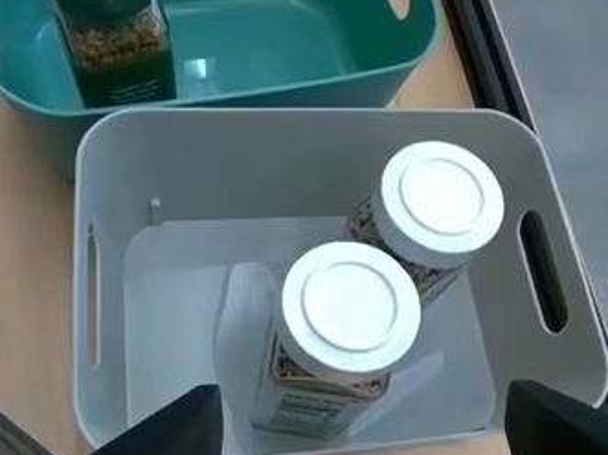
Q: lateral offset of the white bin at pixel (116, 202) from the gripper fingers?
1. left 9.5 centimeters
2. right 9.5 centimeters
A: 1.
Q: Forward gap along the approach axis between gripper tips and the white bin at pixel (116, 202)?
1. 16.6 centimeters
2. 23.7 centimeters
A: 1.
